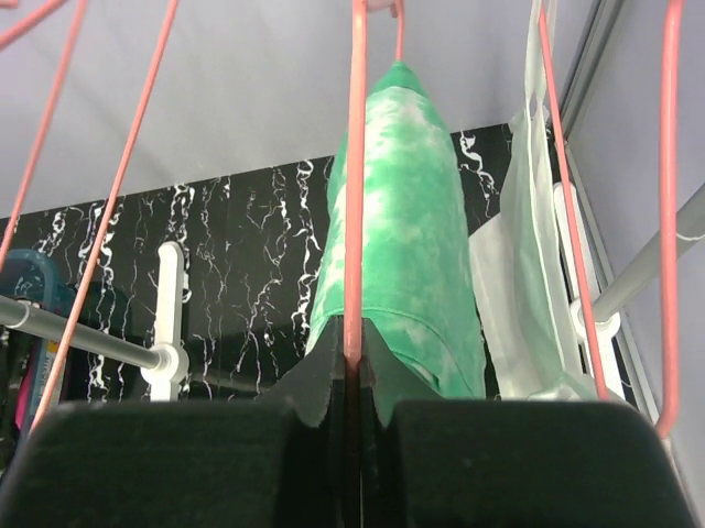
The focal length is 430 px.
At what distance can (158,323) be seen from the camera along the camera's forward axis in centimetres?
61.7

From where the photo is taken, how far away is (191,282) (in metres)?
0.65

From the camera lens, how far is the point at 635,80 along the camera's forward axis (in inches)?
18.09

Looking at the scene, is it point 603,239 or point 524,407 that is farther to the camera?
point 603,239

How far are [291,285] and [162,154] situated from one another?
287mm

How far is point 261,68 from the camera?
1.720 feet

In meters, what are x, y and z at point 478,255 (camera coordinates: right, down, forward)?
(0.162, -0.017, 0.573)

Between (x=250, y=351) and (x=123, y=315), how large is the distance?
0.22 meters

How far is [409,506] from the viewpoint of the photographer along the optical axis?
0.099 ft

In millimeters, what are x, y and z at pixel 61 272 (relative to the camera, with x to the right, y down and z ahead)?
(-492, 6, 710)

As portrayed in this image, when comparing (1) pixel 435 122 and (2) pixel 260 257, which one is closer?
(1) pixel 435 122

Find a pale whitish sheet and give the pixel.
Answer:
(523, 286)

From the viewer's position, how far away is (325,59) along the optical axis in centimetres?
52.1

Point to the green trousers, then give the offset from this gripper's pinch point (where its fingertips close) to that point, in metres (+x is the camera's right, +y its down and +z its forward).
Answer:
[408,220], offset (0.026, -0.042, 0.058)

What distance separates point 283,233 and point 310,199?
0.223 feet

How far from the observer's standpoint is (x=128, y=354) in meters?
0.51

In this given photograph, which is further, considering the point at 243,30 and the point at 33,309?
the point at 243,30

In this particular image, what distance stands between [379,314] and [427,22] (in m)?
0.44

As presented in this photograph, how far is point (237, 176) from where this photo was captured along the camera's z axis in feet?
2.34
